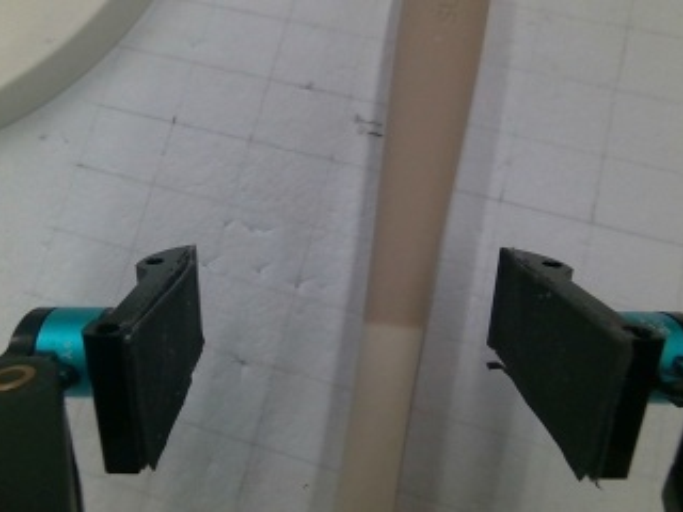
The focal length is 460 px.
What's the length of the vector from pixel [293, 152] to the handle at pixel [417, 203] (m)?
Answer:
The distance from pixel [293, 152] to the handle at pixel [417, 203] is 0.038 meters.
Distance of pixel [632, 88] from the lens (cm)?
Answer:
From the viewpoint of this photo, pixel [632, 88] is 13.5 centimeters away.
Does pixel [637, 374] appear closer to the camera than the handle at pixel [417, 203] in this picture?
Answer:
yes
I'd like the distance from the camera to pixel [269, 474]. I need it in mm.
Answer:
The range from the camera to pixel [269, 474] is 116 millimeters.
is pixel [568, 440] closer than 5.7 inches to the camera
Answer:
yes
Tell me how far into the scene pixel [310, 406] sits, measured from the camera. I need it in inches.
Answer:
Pixel [310, 406] appears at a camera distance of 4.7 inches.
